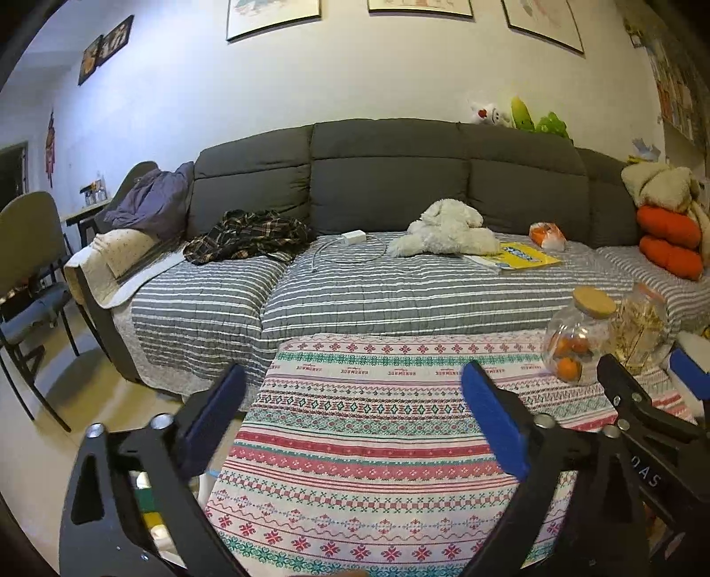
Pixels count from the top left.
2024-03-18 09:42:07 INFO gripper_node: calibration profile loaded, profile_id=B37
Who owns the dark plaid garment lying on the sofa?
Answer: Can't tell from the photo.
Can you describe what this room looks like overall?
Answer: It's a lived-in living room with a long grey sofa covered in striped fabric, scattered with clothes, soft toys and other items. In front of it is a table with a colourful patterned cloth and glass jars, and framed pictures hang on the pale wall. A chair stands off to the left, and black gripper parts with blue pads reach in from the bottom.
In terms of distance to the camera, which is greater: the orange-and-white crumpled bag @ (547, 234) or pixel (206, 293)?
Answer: the orange-and-white crumpled bag @ (547, 234)
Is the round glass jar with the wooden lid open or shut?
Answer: It's shut.
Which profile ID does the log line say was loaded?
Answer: The log line says profile B37 was loaded.
